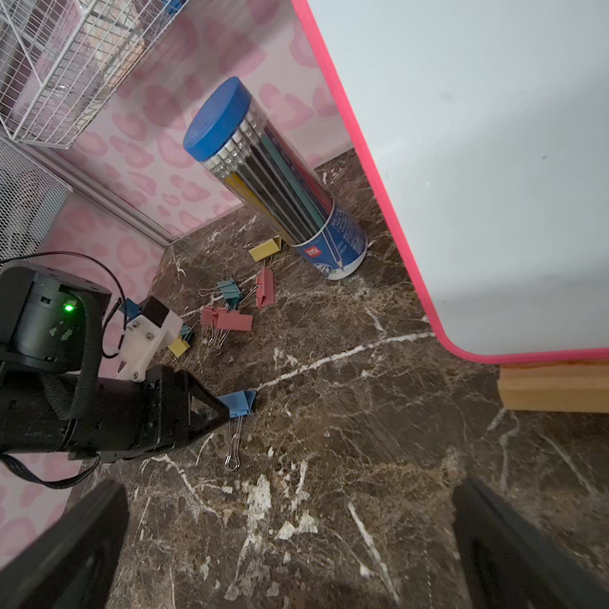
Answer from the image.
> What lateral offset separates the wooden stand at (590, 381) from the gripper's fingertips? No need to be exact.
In the left-right direction, the wooden stand is displaced from the claw by 15 cm to the right.
> Would the gripper have to move left or right to meet the yellow clip at (269, 248)?
Measured against the claw, the yellow clip at (269, 248) lies left.
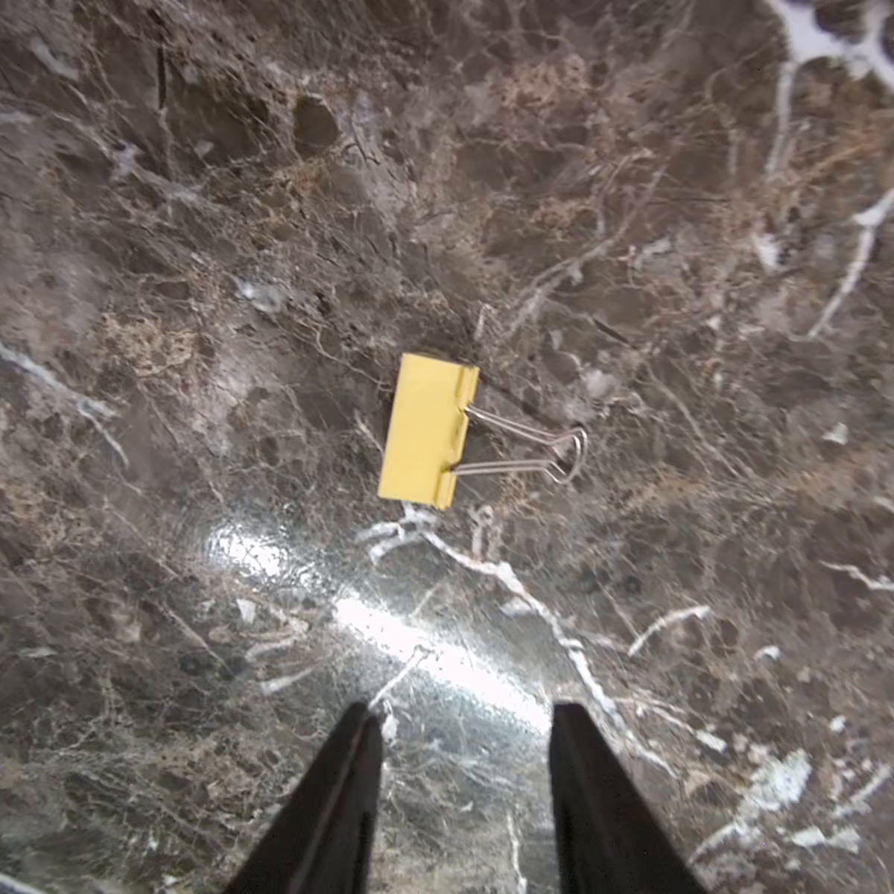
> What lateral offset separates the stray yellow binder clip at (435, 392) from the gripper's fingertips? No need to be exact.
In the left-right direction, the stray yellow binder clip is displaced from the claw by 1 cm to the left.
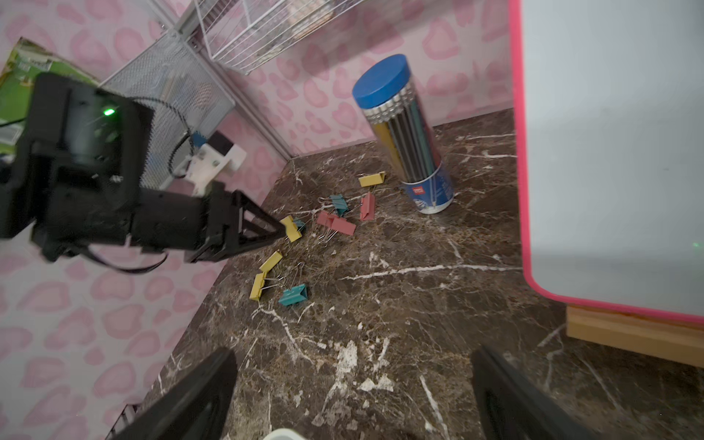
> What lateral offset separates the wooden stand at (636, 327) from the gripper's fingertips? No need to be exact.
In the left-right direction, the wooden stand is displaced from the claw by 20 cm to the right.
